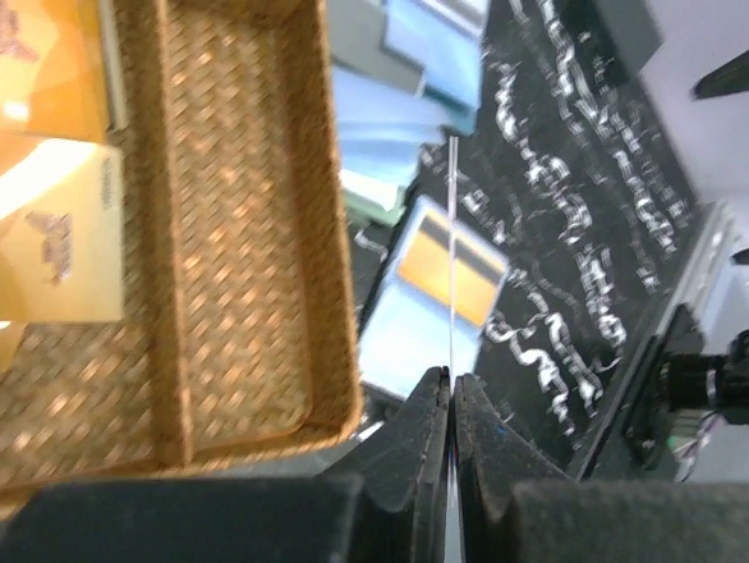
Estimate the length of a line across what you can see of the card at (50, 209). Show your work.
Real size ≈ 8.6 cm
Opposite edges: (50, 138), (50, 321)
Size in the image = 321 − 138 = 183 px
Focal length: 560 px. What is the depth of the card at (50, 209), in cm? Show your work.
Depth = focal length × real size ÷ size in the image = 560 × 8.6 ÷ 183 = 26.3 cm
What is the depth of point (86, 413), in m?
0.265
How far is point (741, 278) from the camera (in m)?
0.790
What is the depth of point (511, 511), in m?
0.035
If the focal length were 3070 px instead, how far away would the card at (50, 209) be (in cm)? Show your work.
Depth = focal length × real size ÷ size in the image = 3070 × 8.6 ÷ 183 = 144.3 cm
